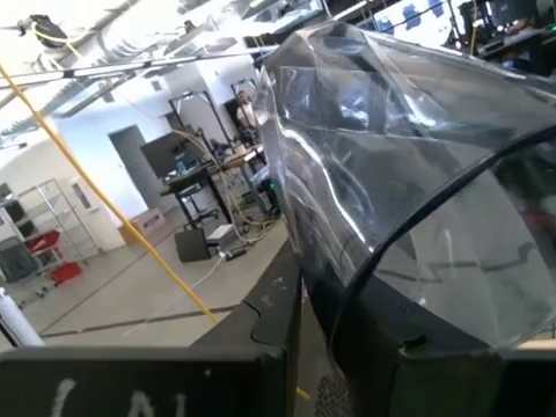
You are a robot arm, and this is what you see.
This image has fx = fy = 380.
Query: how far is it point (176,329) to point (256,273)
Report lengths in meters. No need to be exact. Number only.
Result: 0.8
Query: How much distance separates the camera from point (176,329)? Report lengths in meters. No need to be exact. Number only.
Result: 3.0
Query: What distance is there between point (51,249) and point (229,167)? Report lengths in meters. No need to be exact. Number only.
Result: 3.1
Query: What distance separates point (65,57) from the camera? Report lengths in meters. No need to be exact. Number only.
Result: 4.5
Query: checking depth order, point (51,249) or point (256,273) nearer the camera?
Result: point (256,273)
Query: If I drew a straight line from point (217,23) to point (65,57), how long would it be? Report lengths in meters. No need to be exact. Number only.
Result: 2.0
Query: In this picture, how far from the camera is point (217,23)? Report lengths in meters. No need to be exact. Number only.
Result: 5.2
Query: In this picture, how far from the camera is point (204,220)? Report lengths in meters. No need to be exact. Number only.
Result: 5.0
